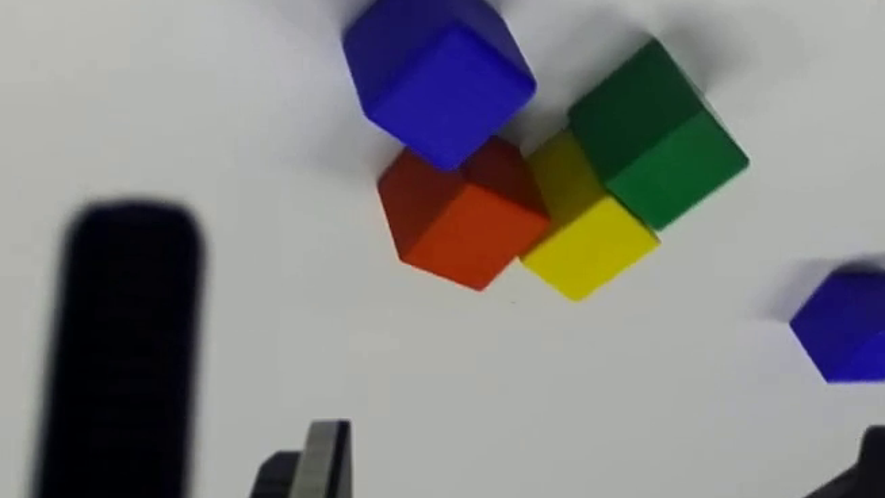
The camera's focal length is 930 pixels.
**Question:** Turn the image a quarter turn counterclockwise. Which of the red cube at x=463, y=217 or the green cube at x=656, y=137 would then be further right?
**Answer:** the red cube

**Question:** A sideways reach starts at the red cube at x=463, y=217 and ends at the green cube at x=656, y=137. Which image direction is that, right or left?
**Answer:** right

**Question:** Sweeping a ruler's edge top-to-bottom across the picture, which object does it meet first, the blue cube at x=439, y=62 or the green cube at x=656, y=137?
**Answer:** the blue cube

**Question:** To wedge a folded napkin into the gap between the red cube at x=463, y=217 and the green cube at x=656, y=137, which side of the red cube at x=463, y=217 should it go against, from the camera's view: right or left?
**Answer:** right

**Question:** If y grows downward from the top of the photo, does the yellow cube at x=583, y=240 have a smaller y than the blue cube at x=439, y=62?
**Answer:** no

